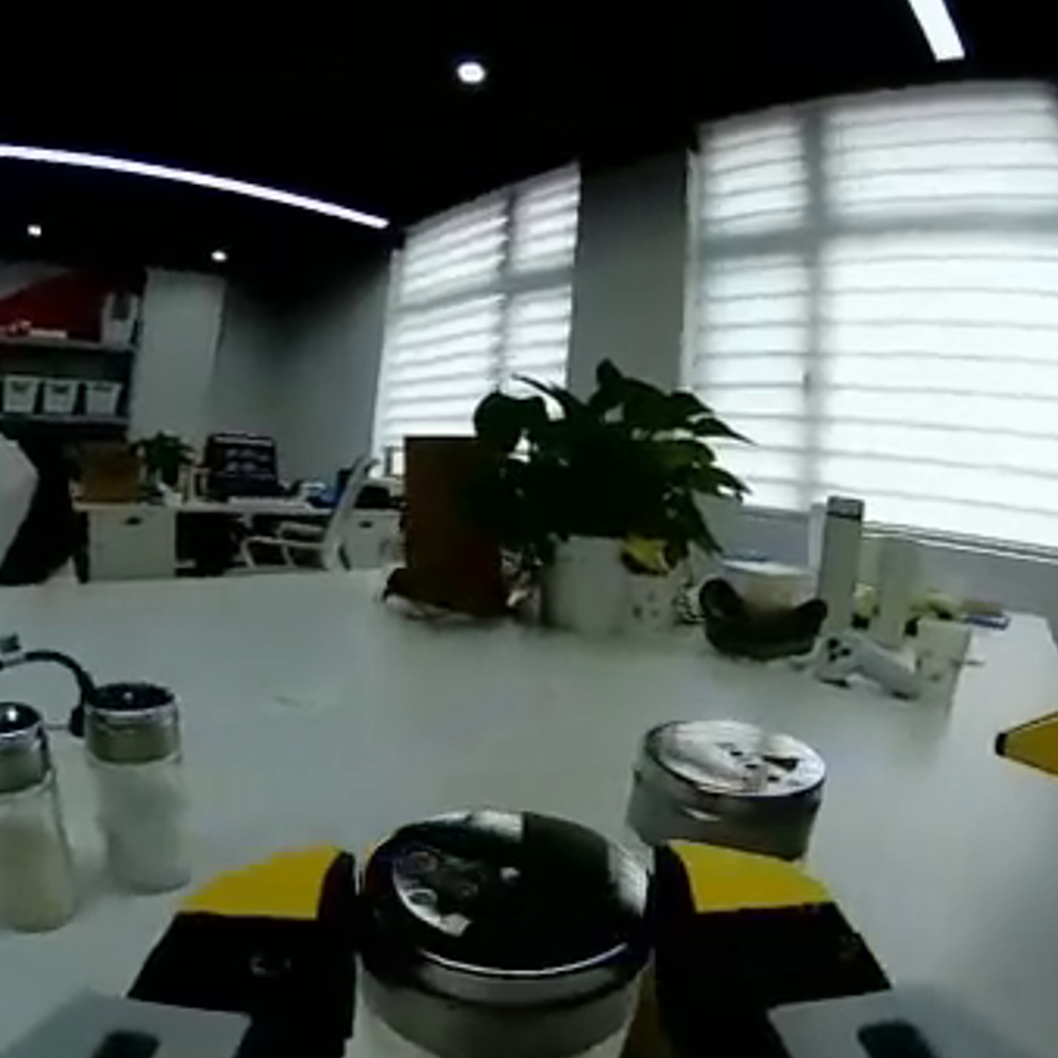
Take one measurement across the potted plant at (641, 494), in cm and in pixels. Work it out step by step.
Real span ≈ 35.6 cm
Edge pixels: (481, 507), (743, 486)
Apparent span = √((743 - 481)² + (507 - 486)²) = 263 px
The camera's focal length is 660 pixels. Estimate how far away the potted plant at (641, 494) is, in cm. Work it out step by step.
Depth = focal length · real span / apparent span = 660 · 35.6 / 263 = 89.3 cm
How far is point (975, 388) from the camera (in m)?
1.737
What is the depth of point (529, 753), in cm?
45.5
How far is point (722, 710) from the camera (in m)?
0.578
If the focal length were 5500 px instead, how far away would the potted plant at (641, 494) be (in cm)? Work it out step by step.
Depth = focal length · real span / apparent span = 5500 · 35.6 / 263 = 744.5 cm
